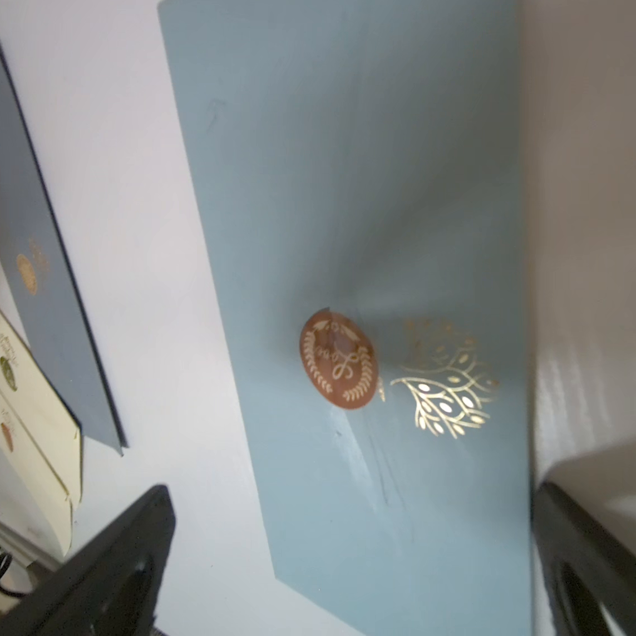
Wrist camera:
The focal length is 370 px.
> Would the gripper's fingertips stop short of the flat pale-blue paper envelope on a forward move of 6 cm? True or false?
false
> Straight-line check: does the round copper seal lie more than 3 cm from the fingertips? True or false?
true
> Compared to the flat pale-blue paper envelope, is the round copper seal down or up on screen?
down
